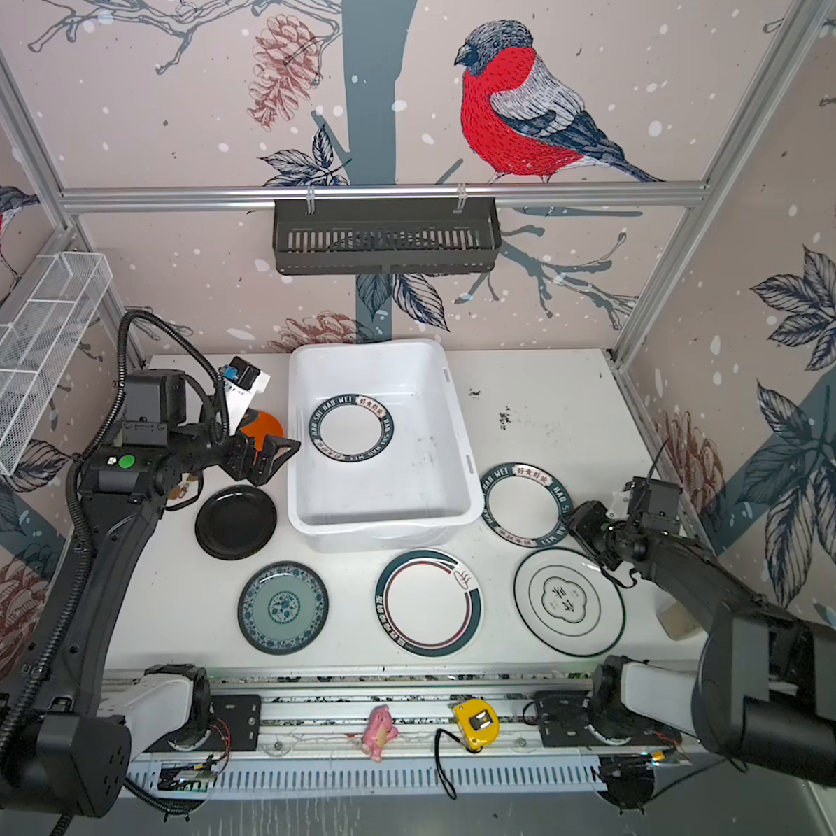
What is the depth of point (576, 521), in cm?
81.5
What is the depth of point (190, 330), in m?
1.22
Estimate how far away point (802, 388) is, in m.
0.73
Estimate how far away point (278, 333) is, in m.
1.24
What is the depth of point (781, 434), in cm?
78.8
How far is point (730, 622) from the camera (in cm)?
44.2
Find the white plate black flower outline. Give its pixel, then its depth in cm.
(564, 597), 86.3 cm
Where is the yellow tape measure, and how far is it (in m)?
(480, 723), 0.729 m
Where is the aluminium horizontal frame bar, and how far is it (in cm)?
(571, 190), 92.3 cm
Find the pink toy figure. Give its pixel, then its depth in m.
(380, 730), 0.718 m
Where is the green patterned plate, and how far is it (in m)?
(283, 608), 0.855 m
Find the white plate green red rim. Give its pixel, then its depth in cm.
(429, 601), 85.9 cm
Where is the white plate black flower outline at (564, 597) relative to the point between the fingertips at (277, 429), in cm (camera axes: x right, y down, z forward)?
46.8, 29.3, 12.4
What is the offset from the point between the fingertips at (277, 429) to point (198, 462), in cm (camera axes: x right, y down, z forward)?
-7.7, 3.4, -12.4
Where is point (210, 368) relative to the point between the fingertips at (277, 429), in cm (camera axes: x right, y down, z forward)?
-6.4, -8.1, -11.8
